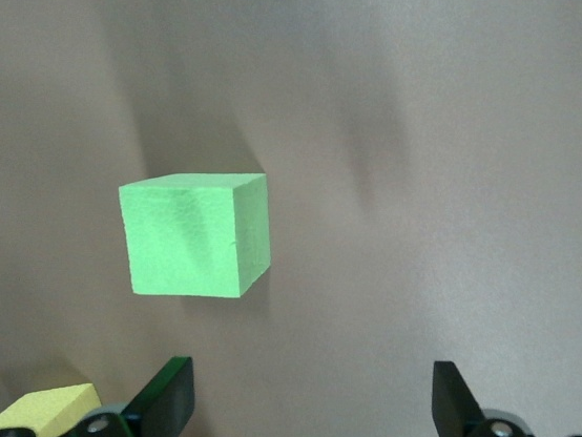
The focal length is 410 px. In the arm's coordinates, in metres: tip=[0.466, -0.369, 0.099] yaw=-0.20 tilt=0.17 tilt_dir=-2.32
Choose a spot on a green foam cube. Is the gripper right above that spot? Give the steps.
Green foam cube: at (195, 234)
Going straight down, the gripper lands at: (338, 285)
Error right in the image ≈ -0.066 m
Error up in the image ≈ 0.049 m
Image right, in the arm's axes = (cos(yaw), sin(yaw)) = (cos(-0.20), sin(-0.20)) = (0.980, -0.199)
Image up, in the arm's axes = (-sin(yaw), cos(yaw)) = (0.199, 0.980)
Move = error right × image right + error up × image up = -0.066 × (0.980, -0.199) + 0.049 × (0.199, 0.980) = (-0.055, 0.061) m
Target = tip + move = (0.466, -0.369) + (-0.055, 0.061) = (0.411, -0.308) m
Length of the move = √((-0.055)² + 0.061²) = 0.082 m
Lined up (within 0.02 m)? 0.082 ≥ 0.02, so no
